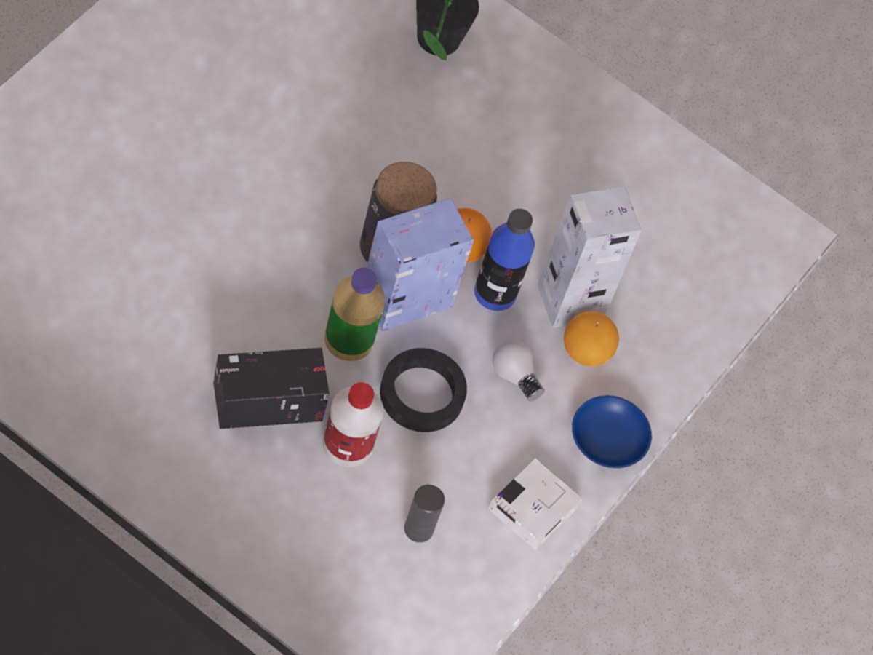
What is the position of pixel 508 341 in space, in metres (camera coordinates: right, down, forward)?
(0.090, 0.018, 3.053)

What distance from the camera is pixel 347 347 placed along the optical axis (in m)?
3.025

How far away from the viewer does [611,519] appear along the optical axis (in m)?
4.016

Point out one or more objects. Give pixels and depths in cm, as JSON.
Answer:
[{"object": "box", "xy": [420, 261], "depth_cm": 296.0}]

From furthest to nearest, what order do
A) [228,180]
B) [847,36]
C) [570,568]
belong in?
[847,36]
[570,568]
[228,180]

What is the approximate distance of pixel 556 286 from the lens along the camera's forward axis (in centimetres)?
307.8

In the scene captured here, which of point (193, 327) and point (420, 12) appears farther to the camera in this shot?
point (420, 12)

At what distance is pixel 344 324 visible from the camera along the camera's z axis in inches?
117.48

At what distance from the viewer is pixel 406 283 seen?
299.5 cm

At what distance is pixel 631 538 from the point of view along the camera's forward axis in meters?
4.004

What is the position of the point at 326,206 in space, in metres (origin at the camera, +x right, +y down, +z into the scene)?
(-0.143, -0.157, 3.163)

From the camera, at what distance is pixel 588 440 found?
9.992ft

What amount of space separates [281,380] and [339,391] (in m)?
0.074

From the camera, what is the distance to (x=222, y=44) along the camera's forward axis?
326.6 cm

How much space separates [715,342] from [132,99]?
823mm

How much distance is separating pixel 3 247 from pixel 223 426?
0.369 meters

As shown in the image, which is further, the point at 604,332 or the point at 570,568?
the point at 570,568

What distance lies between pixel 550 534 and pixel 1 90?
3.021ft
